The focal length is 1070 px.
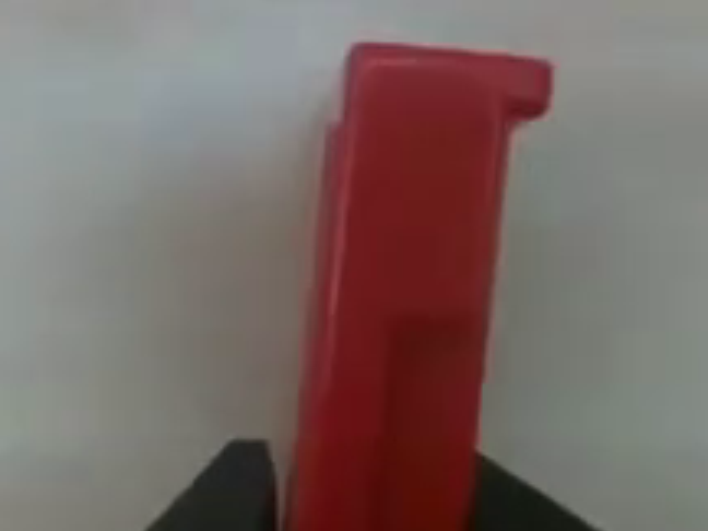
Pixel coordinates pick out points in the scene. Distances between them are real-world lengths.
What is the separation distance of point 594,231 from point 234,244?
0.121 feet

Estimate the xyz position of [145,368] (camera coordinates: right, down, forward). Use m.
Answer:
(-0.021, 0.011, 0.107)

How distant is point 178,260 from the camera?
10.7 cm

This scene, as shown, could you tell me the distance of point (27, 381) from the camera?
106 millimetres

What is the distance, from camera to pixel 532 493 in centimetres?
9.1

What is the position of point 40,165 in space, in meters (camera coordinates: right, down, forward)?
(-0.031, -0.010, 0.104)

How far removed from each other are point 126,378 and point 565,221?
4.8cm

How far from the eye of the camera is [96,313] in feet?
0.348

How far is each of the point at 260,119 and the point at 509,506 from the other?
4.5cm

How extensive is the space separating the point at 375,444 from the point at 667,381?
1.80 inches

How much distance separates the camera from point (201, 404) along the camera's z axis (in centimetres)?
10.8

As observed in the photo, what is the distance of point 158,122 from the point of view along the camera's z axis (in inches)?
4.15

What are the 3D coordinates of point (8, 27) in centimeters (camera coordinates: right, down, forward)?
(-3.4, -2.3, 10.3)

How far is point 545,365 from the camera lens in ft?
0.368

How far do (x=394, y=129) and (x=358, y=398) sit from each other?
2.0cm

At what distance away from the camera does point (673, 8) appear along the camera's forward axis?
0.365ft

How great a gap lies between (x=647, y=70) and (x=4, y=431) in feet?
0.246

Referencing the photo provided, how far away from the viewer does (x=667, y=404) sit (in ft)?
0.374
